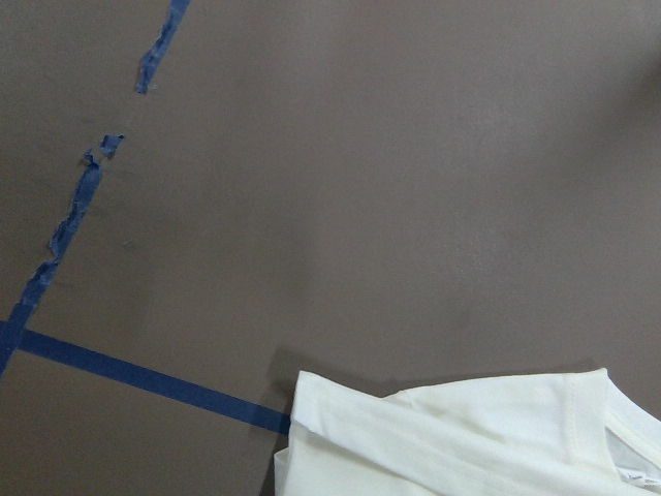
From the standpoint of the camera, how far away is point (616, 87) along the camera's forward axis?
1.150 ft

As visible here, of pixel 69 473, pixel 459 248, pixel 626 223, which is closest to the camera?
pixel 69 473

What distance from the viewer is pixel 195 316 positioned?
25.1 cm

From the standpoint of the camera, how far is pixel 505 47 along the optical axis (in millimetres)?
335

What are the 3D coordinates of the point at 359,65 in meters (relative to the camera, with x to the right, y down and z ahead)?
(0.018, -0.118, 0.306)

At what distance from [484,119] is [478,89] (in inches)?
0.86

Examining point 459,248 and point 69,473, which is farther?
point 459,248

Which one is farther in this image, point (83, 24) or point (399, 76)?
point (399, 76)

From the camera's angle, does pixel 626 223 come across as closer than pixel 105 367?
No

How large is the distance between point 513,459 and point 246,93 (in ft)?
0.84

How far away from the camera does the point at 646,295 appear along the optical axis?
1.047 feet

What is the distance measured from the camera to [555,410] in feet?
0.91

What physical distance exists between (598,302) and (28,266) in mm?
332

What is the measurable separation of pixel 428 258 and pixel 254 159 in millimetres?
118

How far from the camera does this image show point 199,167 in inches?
10.58

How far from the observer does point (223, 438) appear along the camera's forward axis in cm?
24.2

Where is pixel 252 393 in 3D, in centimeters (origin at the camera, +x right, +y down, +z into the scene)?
(-4.1, 7.4, 25.0)

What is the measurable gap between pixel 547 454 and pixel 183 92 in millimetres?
290

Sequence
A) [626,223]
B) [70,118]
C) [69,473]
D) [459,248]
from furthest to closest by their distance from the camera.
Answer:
[626,223] > [459,248] > [70,118] > [69,473]

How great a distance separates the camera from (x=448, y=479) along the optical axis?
25.1cm

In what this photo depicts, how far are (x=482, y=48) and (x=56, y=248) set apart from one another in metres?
0.29

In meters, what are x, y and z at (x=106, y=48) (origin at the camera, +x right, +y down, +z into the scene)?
(-0.127, -0.115, 0.272)

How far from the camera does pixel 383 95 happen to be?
30.5cm
